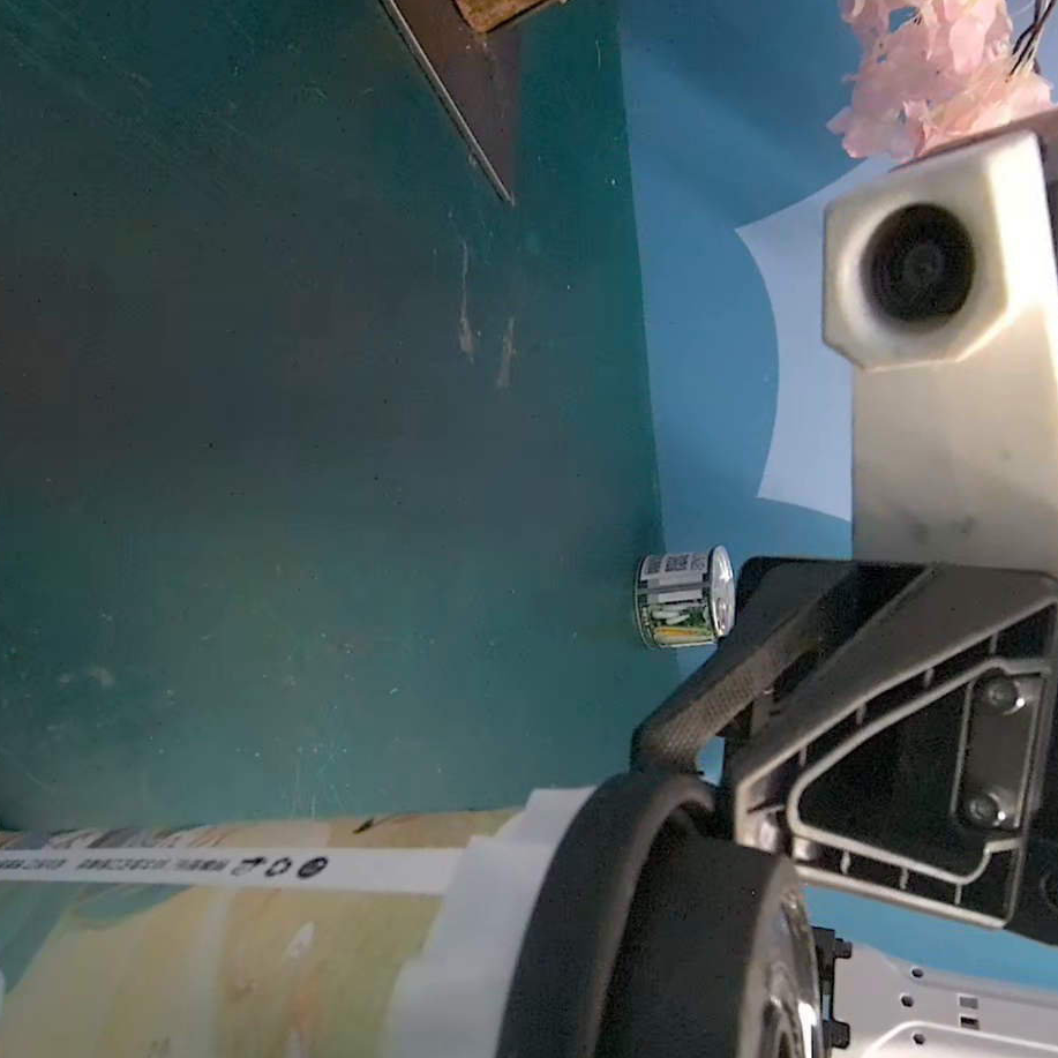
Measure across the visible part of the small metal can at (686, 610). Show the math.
True span: about 6.3 cm
Opposite edges: (680, 553), (690, 646)
Apparent span = sqrt((690 - 680)^2 + (646 - 553)^2) = 94 px
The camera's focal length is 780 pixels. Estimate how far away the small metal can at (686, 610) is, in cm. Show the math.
Depth = focal length * true span / apparent span = 780 * 6.3 / 94 = 52.3 cm
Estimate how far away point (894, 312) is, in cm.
14.5
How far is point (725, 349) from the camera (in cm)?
58.2
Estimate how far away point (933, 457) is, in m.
0.16
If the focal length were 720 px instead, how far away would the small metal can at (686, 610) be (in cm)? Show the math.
Depth = focal length * true span / apparent span = 720 * 6.3 / 94 = 48.3 cm
